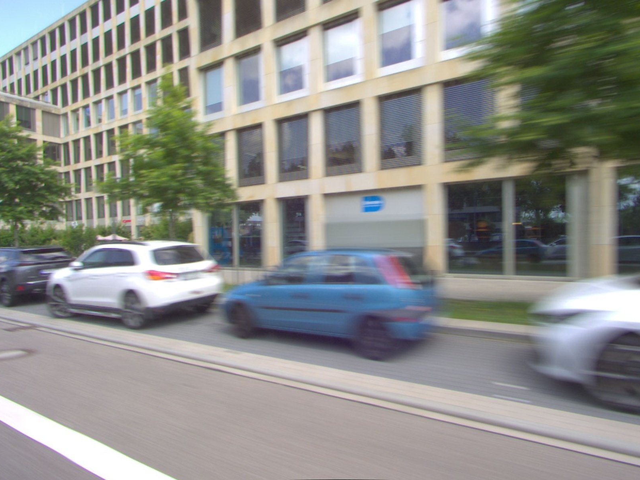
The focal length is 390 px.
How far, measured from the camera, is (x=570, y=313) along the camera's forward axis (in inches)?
147

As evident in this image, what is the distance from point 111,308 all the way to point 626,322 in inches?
324

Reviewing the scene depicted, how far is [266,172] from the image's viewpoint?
66.4ft

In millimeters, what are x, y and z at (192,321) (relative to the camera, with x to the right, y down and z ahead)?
(-2525, 1567, 7905)

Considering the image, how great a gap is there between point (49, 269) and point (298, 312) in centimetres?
897

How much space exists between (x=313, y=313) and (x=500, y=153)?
5127 mm

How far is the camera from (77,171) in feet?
175

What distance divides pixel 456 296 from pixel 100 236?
36152 millimetres

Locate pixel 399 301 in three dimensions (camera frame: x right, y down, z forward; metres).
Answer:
(1.00, 0.74, 4.88)

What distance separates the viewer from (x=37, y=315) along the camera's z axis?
939 centimetres

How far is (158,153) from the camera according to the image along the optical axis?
12.7 m

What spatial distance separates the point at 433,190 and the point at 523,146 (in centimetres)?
792

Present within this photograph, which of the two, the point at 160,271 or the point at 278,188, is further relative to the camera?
the point at 278,188

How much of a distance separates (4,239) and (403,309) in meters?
45.5

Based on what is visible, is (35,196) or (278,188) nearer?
(278,188)

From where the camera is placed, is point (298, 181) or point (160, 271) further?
point (298, 181)

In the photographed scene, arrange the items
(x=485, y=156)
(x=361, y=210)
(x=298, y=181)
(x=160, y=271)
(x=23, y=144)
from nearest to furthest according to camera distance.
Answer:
(x=160, y=271) < (x=485, y=156) < (x=361, y=210) < (x=298, y=181) < (x=23, y=144)

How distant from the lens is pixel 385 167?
16478 mm

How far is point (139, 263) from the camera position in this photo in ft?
24.6

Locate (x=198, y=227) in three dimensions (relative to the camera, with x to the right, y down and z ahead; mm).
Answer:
(-6920, -706, 22831)

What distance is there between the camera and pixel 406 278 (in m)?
5.08

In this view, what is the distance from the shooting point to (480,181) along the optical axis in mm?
14346

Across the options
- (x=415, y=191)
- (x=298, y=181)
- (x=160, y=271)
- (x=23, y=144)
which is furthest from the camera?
(x=23, y=144)
